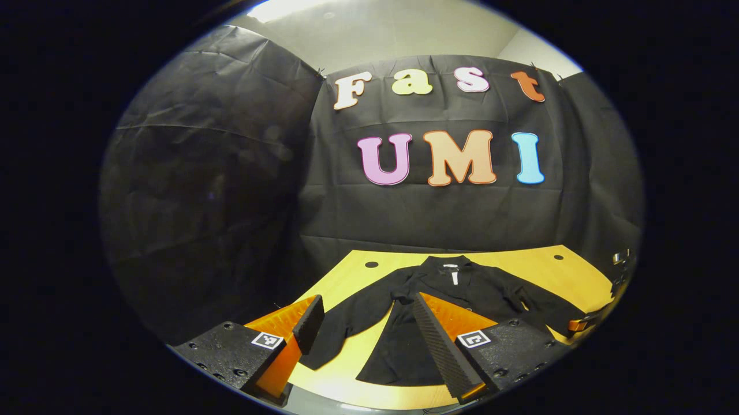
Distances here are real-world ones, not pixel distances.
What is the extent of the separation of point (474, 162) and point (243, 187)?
39.28 inches

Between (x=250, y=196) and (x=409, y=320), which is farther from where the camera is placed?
(x=250, y=196)

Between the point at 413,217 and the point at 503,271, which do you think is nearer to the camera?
the point at 503,271

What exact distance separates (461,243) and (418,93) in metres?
0.921

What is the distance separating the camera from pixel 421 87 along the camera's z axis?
751 mm

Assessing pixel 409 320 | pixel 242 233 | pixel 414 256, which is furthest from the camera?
pixel 414 256

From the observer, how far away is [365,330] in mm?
325

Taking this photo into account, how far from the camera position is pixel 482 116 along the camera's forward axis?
0.646 meters

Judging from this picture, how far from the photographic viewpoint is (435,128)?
2.547ft

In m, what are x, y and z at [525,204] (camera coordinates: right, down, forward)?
(0.717, -0.027, 0.609)

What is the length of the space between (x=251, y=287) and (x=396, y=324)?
0.617 m

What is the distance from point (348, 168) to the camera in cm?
99.2

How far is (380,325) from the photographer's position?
0.340m

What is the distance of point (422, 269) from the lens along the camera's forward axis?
0.587 m

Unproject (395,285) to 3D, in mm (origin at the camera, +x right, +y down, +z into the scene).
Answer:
(78, 257, 502)

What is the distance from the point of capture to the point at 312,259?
42.82 inches

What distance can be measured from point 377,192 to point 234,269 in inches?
30.98

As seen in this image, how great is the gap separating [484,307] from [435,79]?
1143mm

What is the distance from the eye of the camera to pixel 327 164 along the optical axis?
1035mm

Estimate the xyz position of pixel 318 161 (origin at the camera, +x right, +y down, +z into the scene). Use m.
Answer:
(-0.303, -0.326, 1.031)

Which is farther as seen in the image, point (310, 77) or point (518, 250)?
point (310, 77)

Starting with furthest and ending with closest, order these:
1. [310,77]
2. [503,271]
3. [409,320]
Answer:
1. [310,77]
2. [503,271]
3. [409,320]

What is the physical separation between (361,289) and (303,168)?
2.790 ft
